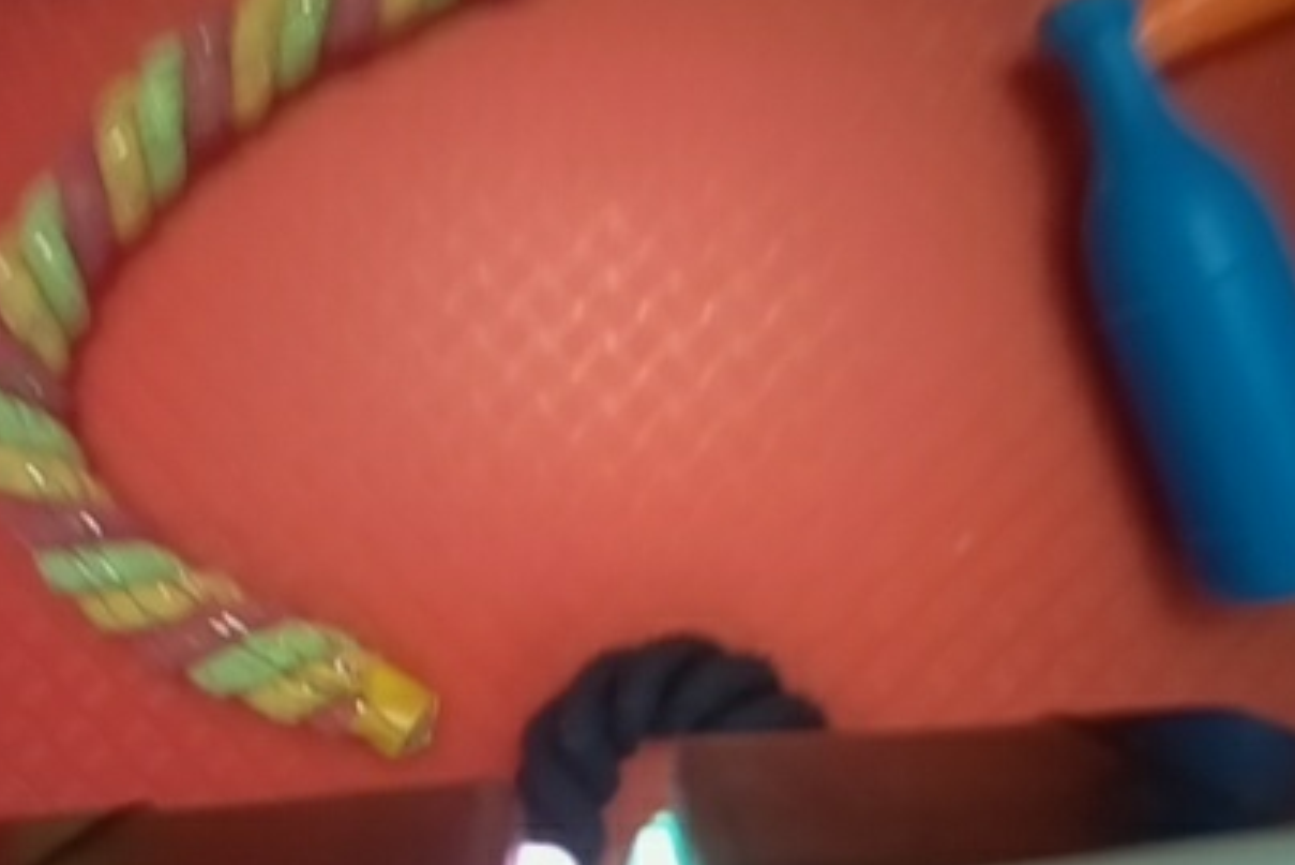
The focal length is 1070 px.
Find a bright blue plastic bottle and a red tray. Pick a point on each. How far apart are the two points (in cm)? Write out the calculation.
Bright blue plastic bottle: at (1241, 416), depth ~ 16.3 cm
Red tray: at (644, 310), depth ~ 18.1 cm
Difference in the image plane ~ 9.5 cm
Depth difference = 18.1 - 16.3 = 1.8 cm
Distance = sqrt(difference in the image plane**2 + depth difference**2) = sqrt(9.5**2 + 1.8**2) = 9.7 cm
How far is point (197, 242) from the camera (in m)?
0.177
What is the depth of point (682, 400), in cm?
18.1
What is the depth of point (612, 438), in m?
0.180
